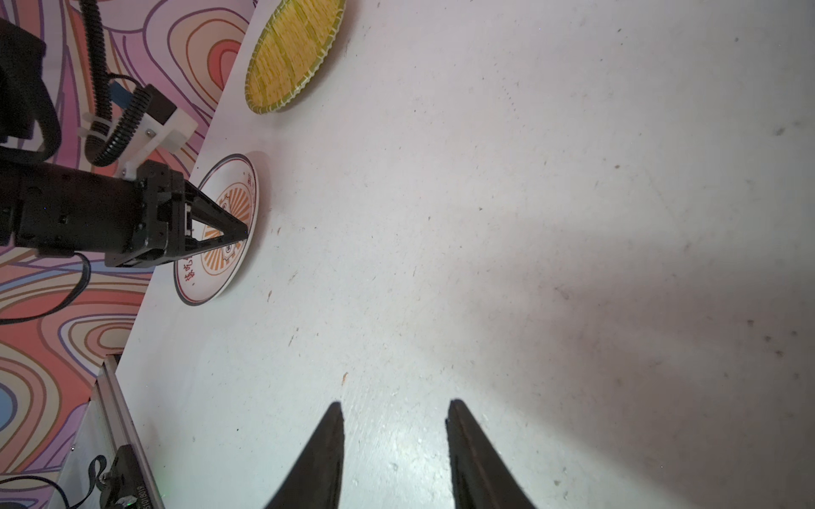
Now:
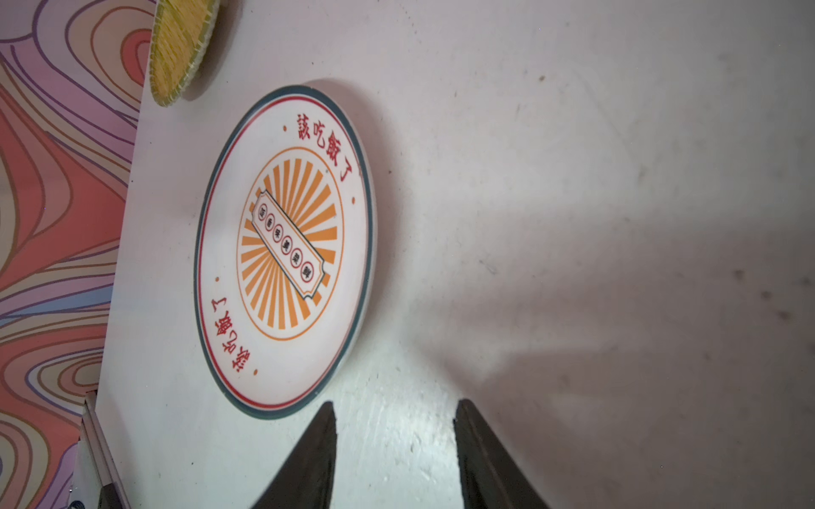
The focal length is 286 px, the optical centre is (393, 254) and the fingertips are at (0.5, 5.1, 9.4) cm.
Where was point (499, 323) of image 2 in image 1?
[568, 335]
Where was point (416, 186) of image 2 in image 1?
[504, 224]
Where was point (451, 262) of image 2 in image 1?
[530, 286]
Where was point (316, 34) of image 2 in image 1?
[421, 90]
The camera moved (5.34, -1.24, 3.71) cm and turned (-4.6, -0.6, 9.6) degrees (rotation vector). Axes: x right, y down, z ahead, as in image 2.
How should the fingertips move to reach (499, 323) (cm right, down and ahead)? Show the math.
Match in image 1: (568, 335)
Lens distortion: small
With the camera's turn undone = (568, 335) rotated by (4.6, 0.6, -9.6) degrees = (579, 281)
Shift in x = 579 - 499 = 80 px
Pixels from centre = 579 - 393 = 186 px
Depth = (focal length * move right - pixels from centre * move ahead) / shift = (286 * 5.34 - 186 * 3.71) / 80 = (1527.24 - 690.06) / 80 = 837.18 / 80 = 10.5 cm
Right of the camera = (x - centre x) * depth / focal length = (499 - 393) * 10.5 / 286 = 3.9 cm
Down from the camera = (y - centre y) * depth / focal length = (323 - 254) * 10.5 / 286 = 2.5 cm
Offset = (right, down, depth) - fingertips = (3.9, 2.5, 10.5) - (0.5, 5.1, 9.4) = (3.4, -2.6, 1.1) cm
Between the fingers? no
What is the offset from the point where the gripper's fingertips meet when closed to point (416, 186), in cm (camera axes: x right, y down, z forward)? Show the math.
Match in image 1: (504, 224)
Lens distortion: small
With the camera's turn undone = (504, 224) rotated by (4.6, 0.6, -9.6) degrees = (500, 182)
Shift in x = 500 - 416 = 84 px
Pixels from centre = 500 - 393 = 107 px
Depth = (focal length * move right - pixels from centre * move ahead) / shift = (286 * 5.34 - 107 * 3.71) / 84 = (1527.24 - 396.97) / 84 = 1130.27 / 84 = 13.5 cm
Right of the camera ~ 1.1 cm
Down from the camera ~ -3.0 cm
Offset = (right, down, depth) - fingertips = (1.1, -3.0, 13.5) - (0.5, 5.1, 9.4) = (0.6, -8.1, 4.1) cm
Between the fingers? no
